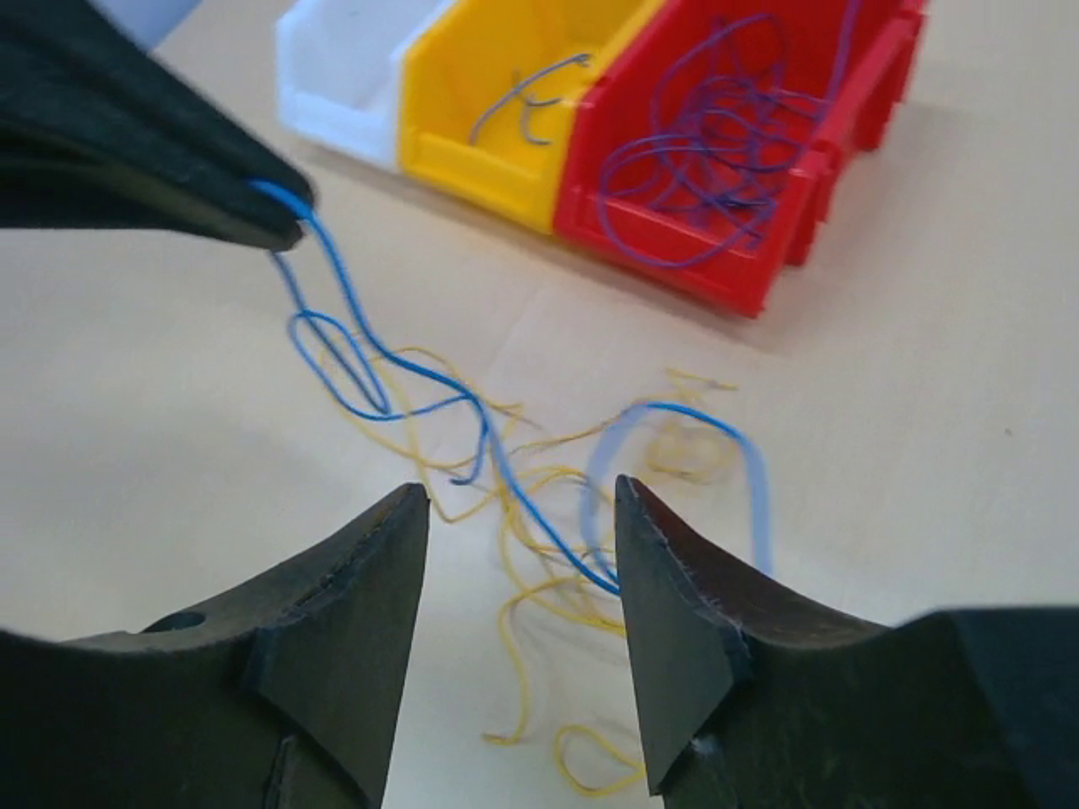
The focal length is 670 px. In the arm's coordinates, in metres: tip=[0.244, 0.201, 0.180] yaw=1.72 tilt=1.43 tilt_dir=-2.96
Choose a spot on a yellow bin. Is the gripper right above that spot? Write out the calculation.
Yellow bin: at (477, 160)
Where the gripper would land: (623, 646)
Gap right in the image: about -0.054 m
Gap up in the image: about 0.253 m
Image right, in the arm's axes = (cos(yaw), sin(yaw)) = (cos(1.72), sin(1.72)) = (-0.149, 0.989)
Image up, in the arm's axes = (-sin(yaw), cos(yaw)) = (-0.989, -0.149)
Move = gap right * image right + gap up * image up = -0.054 * (-0.149, 0.989) + 0.253 * (-0.989, -0.149) = (-0.242, -0.091) m
New position = tip + move = (0.244, 0.201) + (-0.242, -0.091) = (0.002, 0.110) m
Length of the move = sqrt((-0.242)^2 + (-0.091)^2) = 0.259 m
Lined up (within 0.02 m)? 0.259 >= 0.02, so no
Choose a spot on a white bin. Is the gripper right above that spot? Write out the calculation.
White bin: at (343, 49)
Where the gripper would land: (623, 646)
Gap right in the image: about -0.159 m
Gap up in the image: about 0.401 m
Image right, in the arm's axes = (cos(yaw), sin(yaw)) = (cos(1.72), sin(1.72)) = (-0.149, 0.989)
Image up, in the arm's axes = (-sin(yaw), cos(yaw)) = (-0.989, -0.149)
Move = gap right * image right + gap up * image up = -0.159 * (-0.149, 0.989) + 0.401 * (-0.989, -0.149) = (-0.373, -0.217) m
New position = tip + move = (0.244, 0.201) + (-0.373, -0.217) = (-0.129, -0.016) m
Length of the move = sqrt((-0.373)^2 + (-0.217)^2) = 0.432 m
Lined up (within 0.02 m)? 0.432 >= 0.02, so no
